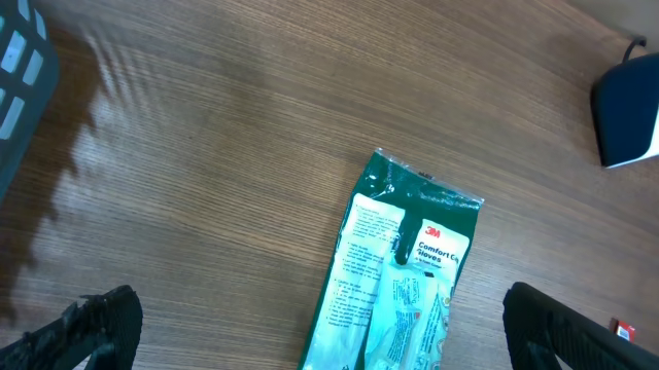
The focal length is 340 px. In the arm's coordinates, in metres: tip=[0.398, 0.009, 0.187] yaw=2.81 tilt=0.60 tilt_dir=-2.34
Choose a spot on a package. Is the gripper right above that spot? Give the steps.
Package: pixel (410, 215)
Where the gripper would land: (265, 242)
Error right in the image ≈ 0.132 m
Error up in the image ≈ 0.024 m
Image right, in the arm's axes = (cos(yaw), sin(yaw)) = (cos(2.81), sin(2.81)) = (-0.946, 0.326)
Image up, in the arm's axes = (-sin(yaw), cos(yaw)) = (-0.326, -0.946)
Move = error right × image right + error up × image up = 0.132 × (-0.946, 0.326) + 0.024 × (-0.326, -0.946) = (-0.133, 0.020) m
Target = tip + move = (0.398, 0.009) + (-0.133, 0.020) = (0.265, 0.029) m
Distance to move = √((-0.133)² + 0.020²) = 0.134 m
Lined up (within 0.02 m)? 0.134 ≥ 0.02, so no
